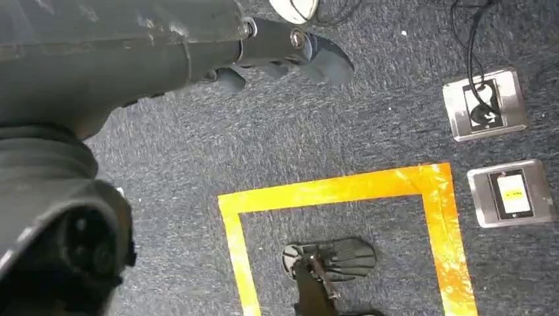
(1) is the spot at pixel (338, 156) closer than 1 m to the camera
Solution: Yes.
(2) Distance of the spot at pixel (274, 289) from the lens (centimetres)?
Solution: The depth is 76.0 cm.
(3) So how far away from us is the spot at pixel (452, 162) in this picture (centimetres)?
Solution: It's about 54.6 cm away.
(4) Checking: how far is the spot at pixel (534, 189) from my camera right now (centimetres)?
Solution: Around 49.5 cm.
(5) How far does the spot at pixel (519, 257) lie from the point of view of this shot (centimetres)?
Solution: Approximately 51.5 cm.
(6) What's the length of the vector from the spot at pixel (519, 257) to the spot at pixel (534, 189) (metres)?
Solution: Looks like 0.131 m.
